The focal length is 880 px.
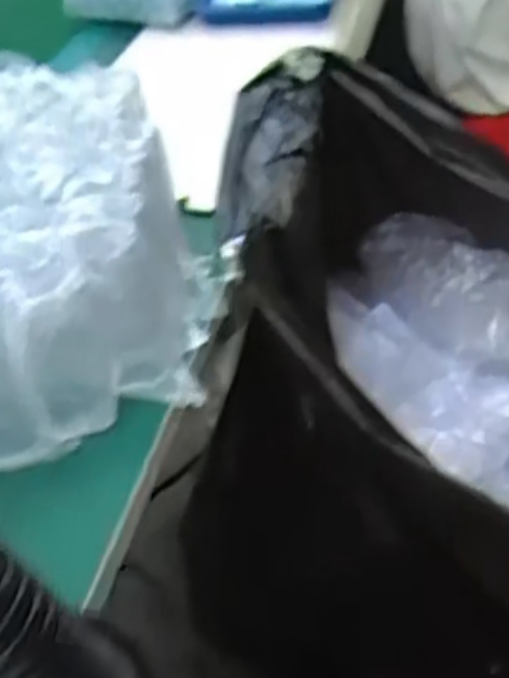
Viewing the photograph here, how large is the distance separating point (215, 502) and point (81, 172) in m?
0.68

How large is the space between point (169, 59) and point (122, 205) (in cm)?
51.2

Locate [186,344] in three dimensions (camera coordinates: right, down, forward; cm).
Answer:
(-4.3, 0.3, 57.1)

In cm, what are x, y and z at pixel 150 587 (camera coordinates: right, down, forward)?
(-13.8, 33.2, 122.1)

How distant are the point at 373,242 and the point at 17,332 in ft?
1.94

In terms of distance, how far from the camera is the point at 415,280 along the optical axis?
0.93 metres

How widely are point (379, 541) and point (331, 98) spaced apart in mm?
420

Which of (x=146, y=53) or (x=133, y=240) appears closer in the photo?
(x=133, y=240)

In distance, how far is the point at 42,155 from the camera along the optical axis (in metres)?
0.56

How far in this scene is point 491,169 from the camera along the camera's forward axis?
0.82 metres

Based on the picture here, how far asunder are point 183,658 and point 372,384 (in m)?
0.63

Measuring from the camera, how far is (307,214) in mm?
963

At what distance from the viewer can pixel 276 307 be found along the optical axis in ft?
2.06

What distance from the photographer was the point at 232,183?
0.70m

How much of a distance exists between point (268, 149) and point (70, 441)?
0.33 meters

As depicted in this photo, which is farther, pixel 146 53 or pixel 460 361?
pixel 146 53

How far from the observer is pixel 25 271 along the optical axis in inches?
19.01

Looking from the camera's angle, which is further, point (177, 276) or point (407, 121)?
point (407, 121)

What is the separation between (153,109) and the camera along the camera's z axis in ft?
3.46

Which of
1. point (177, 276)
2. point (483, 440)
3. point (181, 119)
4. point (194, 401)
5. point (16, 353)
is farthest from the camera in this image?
point (181, 119)

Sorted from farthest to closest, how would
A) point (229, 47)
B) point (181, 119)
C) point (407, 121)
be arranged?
point (181, 119), point (229, 47), point (407, 121)

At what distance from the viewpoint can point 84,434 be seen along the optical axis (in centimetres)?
52.2

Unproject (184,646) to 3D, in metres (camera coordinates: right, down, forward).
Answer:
(-0.092, 0.409, 1.219)
